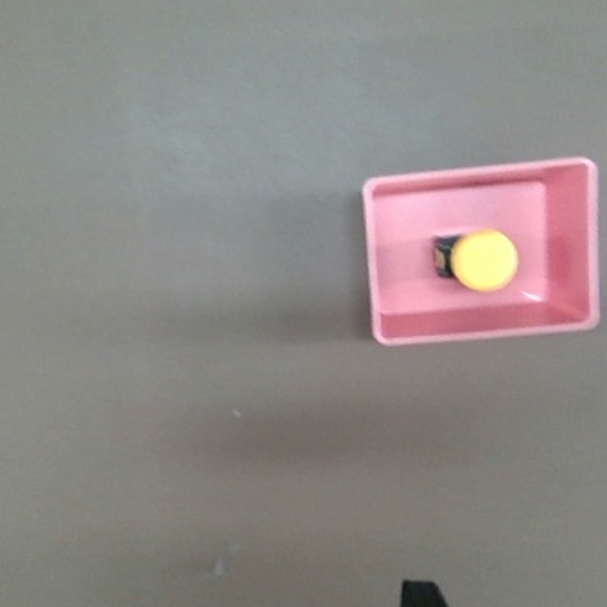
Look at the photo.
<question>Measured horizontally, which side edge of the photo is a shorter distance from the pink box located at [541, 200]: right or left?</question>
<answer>Right.</answer>
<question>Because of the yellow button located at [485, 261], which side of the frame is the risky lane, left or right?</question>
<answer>Right.</answer>
